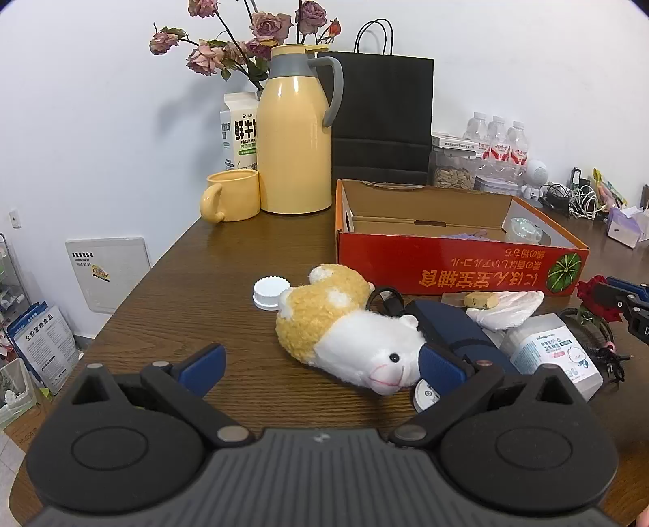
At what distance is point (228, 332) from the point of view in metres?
0.271

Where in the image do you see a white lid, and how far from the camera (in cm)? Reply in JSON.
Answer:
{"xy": [269, 293], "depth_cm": 30.0}

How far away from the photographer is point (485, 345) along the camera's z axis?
7.56 inches

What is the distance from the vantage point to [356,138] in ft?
2.021

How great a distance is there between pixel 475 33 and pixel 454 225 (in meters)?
0.574

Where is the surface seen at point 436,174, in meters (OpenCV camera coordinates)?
(0.258, -0.218, 0.632)

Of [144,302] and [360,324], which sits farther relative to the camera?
[144,302]

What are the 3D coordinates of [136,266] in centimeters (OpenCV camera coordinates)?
(-64.6, -1.4, 90.9)

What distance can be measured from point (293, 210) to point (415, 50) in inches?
20.95

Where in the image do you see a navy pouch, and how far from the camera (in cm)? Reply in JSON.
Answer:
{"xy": [454, 324], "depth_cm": 21.6}

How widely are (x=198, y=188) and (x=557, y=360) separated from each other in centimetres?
86.7

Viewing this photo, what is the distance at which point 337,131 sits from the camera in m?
0.612

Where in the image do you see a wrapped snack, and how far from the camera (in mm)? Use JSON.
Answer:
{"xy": [483, 299], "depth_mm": 271}

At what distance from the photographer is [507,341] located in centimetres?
21.6

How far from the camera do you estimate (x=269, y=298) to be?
0.298 meters

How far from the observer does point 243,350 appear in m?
0.252

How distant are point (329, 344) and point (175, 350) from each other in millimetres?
147

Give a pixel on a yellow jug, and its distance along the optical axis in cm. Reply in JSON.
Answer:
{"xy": [295, 142], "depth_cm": 48.1}

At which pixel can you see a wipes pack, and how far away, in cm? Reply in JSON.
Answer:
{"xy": [555, 352], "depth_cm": 17.5}

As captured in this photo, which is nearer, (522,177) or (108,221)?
(522,177)

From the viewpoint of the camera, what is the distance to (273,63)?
44.2 centimetres
